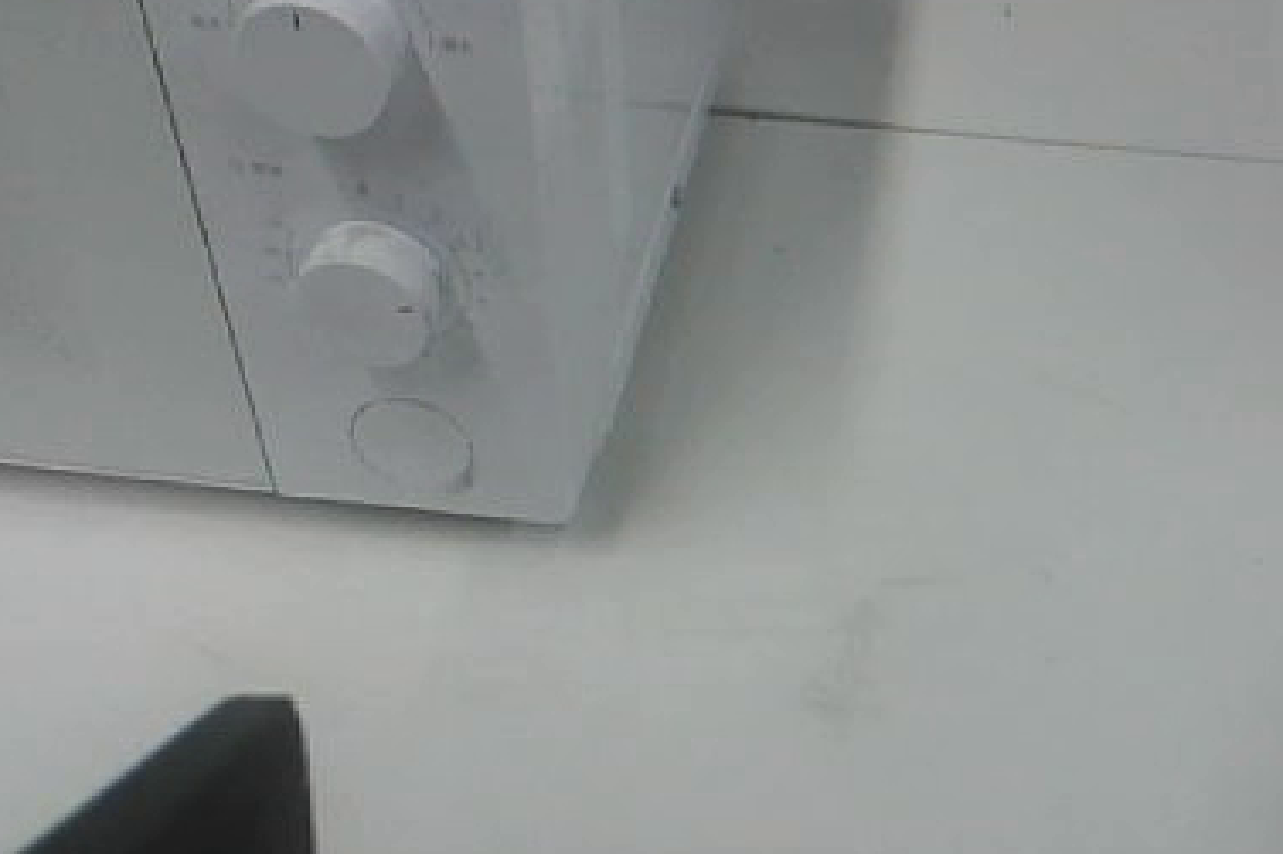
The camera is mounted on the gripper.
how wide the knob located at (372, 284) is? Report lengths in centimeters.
3.7 cm.
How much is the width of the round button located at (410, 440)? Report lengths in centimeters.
3.5 cm.
